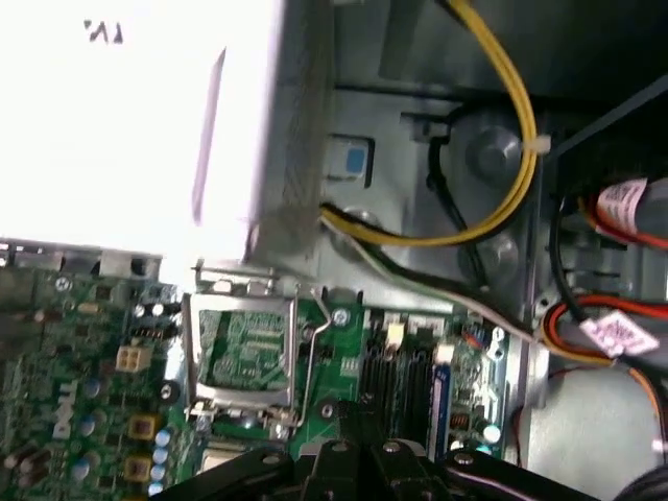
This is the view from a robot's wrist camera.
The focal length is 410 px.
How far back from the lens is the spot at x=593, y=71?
Approximately 16.9 centimeters
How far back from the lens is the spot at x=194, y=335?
Approximately 17.8 centimeters
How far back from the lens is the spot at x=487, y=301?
Approximately 18.7 centimeters
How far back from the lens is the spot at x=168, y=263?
Approximately 20.3 centimeters
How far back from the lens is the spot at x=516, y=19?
Approximately 14.5 centimeters
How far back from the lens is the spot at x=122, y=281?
Approximately 19.8 centimeters
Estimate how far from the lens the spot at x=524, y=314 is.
Approximately 20.1 centimeters
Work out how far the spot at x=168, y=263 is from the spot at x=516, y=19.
Approximately 18.1 centimeters
